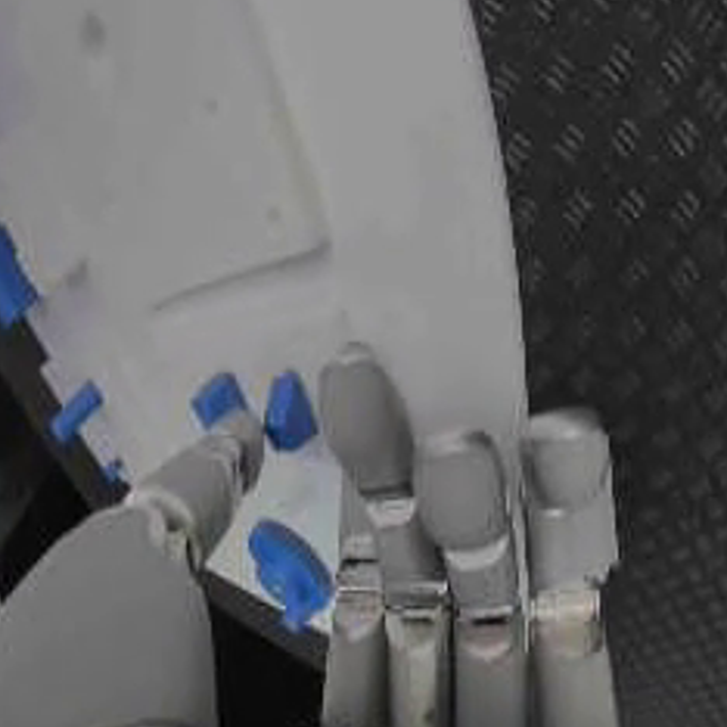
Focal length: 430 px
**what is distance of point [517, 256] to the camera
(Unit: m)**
Maybe 0.104 meters.

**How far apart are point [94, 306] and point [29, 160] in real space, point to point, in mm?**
roughly 78 millimeters

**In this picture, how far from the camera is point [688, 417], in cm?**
Close to 9.5 centimeters.

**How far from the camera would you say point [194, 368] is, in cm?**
18.3 centimeters.

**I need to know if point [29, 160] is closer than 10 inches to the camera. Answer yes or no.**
yes

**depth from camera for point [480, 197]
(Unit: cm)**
Roughly 9.9 centimeters.

